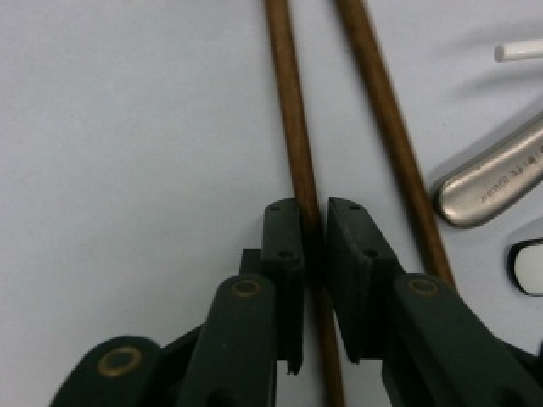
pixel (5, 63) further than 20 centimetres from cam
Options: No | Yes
No
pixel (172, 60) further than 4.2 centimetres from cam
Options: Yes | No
Yes
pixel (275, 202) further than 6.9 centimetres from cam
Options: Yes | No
Yes
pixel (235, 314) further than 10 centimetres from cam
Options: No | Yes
No
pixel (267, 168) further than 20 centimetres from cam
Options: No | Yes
No
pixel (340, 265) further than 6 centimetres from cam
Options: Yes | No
Yes
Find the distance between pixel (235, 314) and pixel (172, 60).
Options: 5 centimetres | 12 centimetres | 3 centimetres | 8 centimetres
8 centimetres
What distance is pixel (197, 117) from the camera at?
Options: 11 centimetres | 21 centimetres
11 centimetres
